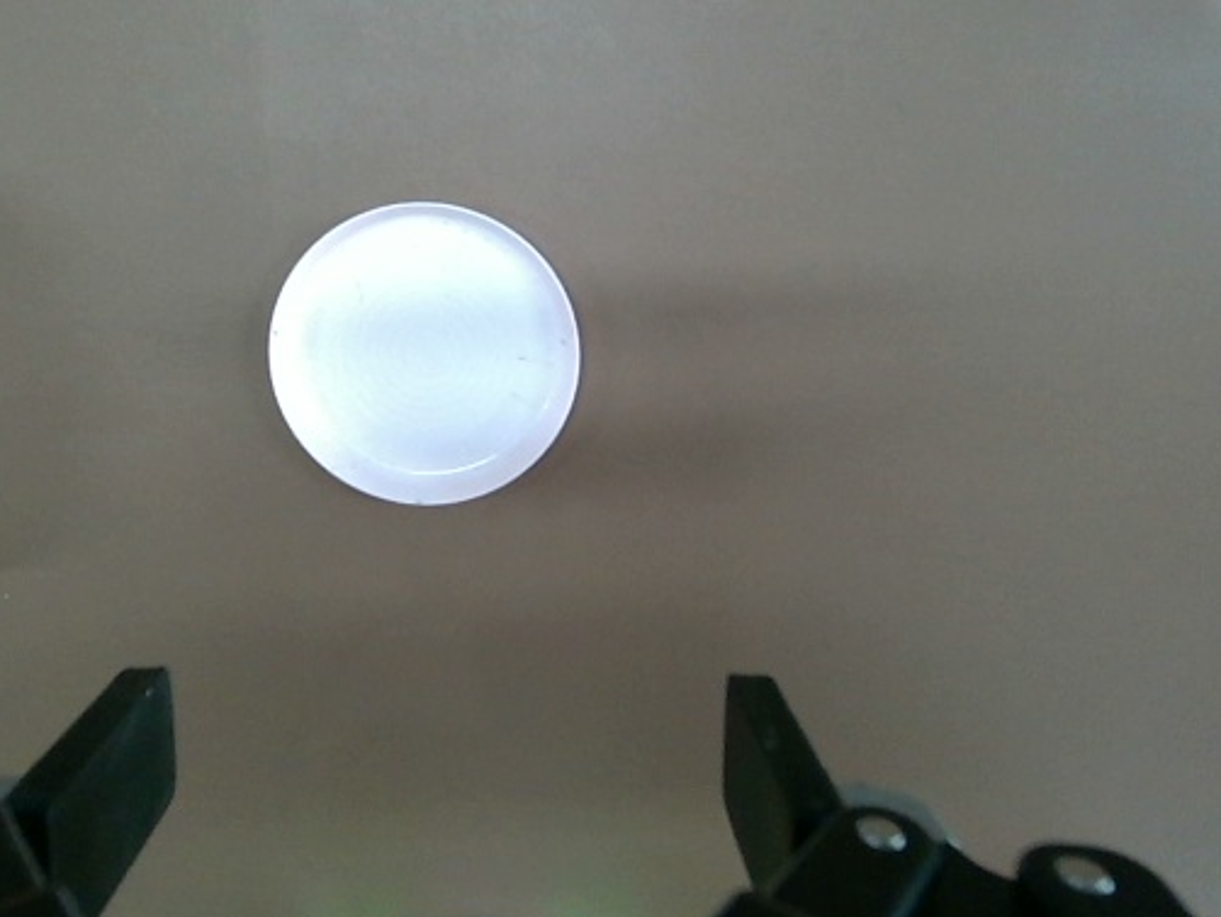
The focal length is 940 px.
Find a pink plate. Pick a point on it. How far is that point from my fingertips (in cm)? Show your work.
Where the fingertips would meet: at (459, 697), depth: about 16.4 cm
Pink plate: at (424, 353), depth: about 57.7 cm
Ahead = object depth - fingertip depth = 57.7 - 16.4 = 41.3 cm
Right of the fingertips: about -4.9 cm
Down from the fingertips: about -6.0 cm
Distance = sqrt(ahead^2 + right^2 + down^2) = sqrt(41.3^2 + (-4.9)^2 + (-6.0)^2) = 42.0 cm
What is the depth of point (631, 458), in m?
0.59
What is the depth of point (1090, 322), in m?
0.58
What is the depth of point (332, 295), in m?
0.57
